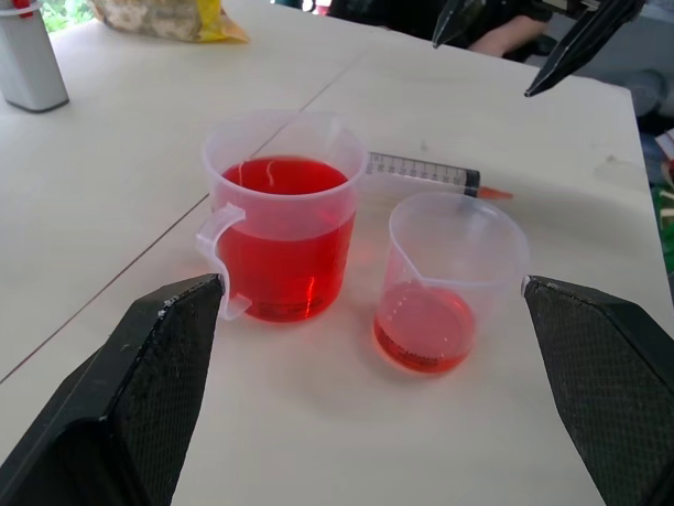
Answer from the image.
1. Is it the surface at (384, 350) or the surface at (210, 23) that's closer to the camera?
The surface at (384, 350)
2. In terms of distance to the camera, which is greater: the surface at (586, 345) or the surface at (567, 63)?
The surface at (567, 63)
3. How far back from the lens is the surface at (328, 178)? Roughly is fine.
Around 278 mm
